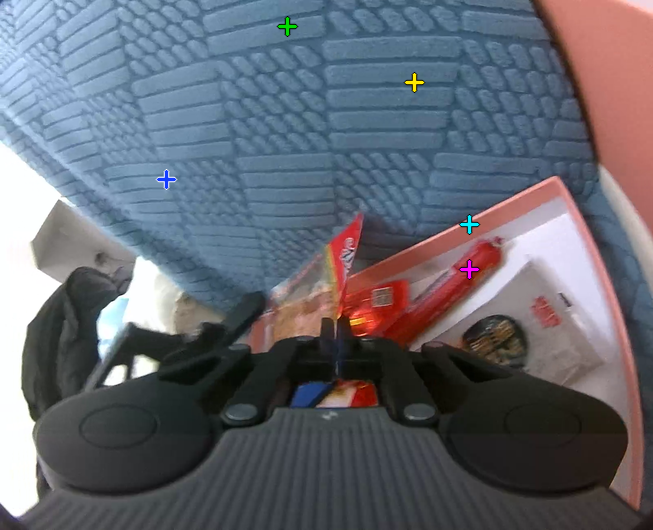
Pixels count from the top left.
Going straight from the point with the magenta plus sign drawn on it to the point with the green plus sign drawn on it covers 0.163 m.
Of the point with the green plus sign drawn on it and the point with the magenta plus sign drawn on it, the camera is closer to the point with the green plus sign drawn on it.
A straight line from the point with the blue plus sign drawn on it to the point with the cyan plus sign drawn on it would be 0.203 m long.
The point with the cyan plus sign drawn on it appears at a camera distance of 0.170 m.
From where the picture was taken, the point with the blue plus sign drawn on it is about 0.186 m away.
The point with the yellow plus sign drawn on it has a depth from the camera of 0.116 m.
